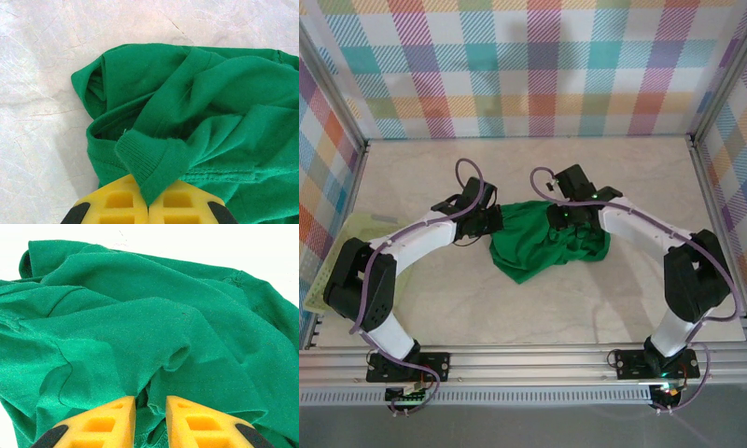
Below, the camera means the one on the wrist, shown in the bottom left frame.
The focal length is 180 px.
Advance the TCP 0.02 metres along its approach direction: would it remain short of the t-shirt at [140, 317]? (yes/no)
Yes
